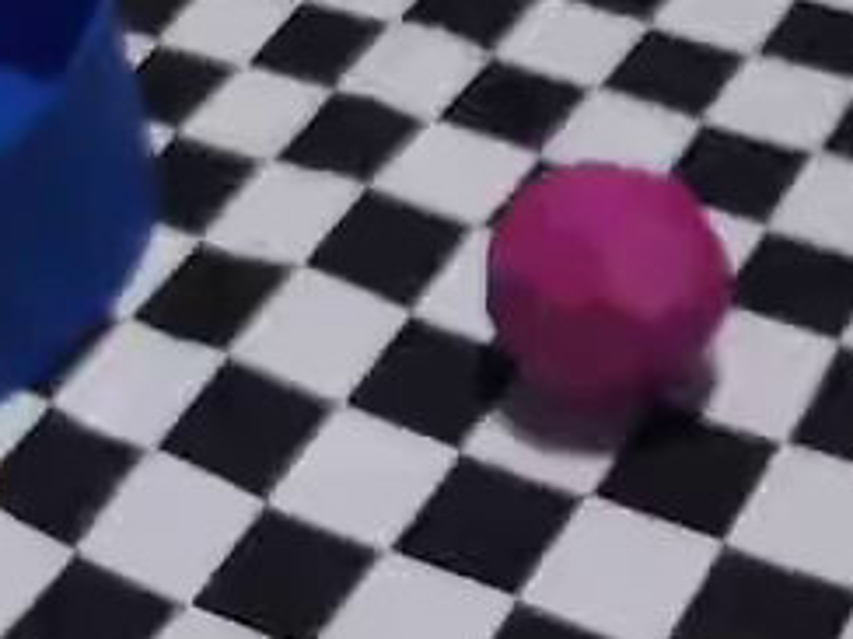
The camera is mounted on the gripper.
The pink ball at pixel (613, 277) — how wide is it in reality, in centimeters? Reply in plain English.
Width-wise, the pink ball at pixel (613, 277) comes in at 3.2 centimeters.
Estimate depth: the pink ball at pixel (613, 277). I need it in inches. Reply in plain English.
The pink ball at pixel (613, 277) sits 9.9 inches from the camera.
